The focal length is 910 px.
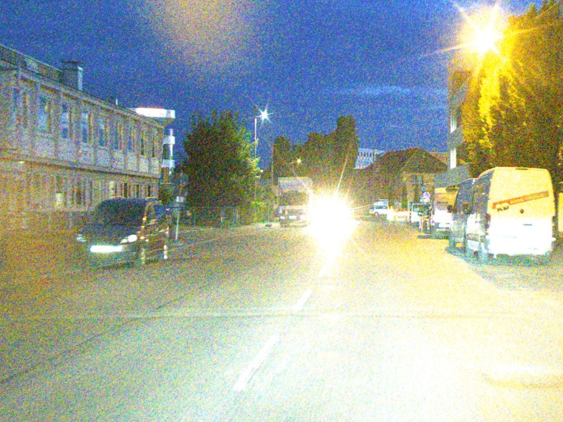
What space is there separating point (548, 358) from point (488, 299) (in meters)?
6.16

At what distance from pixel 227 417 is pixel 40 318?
747 centimetres

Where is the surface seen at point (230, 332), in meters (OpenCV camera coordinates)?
(-0.60, 1.38, 10.93)

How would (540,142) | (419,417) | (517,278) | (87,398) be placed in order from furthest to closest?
(540,142) → (517,278) → (87,398) → (419,417)

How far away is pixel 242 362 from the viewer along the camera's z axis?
891 cm

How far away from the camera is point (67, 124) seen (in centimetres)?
4718

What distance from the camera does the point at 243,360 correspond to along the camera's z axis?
8.92 m

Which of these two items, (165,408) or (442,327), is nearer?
(165,408)

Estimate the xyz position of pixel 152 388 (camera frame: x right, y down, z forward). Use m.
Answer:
(-1.08, 1.43, 7.83)

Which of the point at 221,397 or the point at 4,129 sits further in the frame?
the point at 4,129

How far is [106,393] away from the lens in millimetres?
7547

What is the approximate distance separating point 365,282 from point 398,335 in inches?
296

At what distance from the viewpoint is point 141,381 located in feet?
26.5

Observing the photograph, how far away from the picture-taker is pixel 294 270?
70.6 ft

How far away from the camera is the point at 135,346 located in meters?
10.1

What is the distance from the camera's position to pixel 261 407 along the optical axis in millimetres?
6813

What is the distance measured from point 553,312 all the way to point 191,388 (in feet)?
23.5

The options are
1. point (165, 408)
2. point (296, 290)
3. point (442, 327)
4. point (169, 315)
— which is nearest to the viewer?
point (165, 408)

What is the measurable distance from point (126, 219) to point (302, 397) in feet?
67.6

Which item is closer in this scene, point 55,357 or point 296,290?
point 55,357

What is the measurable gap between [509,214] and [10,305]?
13.9 metres

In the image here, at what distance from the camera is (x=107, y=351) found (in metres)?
9.77

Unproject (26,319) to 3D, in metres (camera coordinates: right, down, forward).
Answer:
(-3.50, 1.42, 13.00)
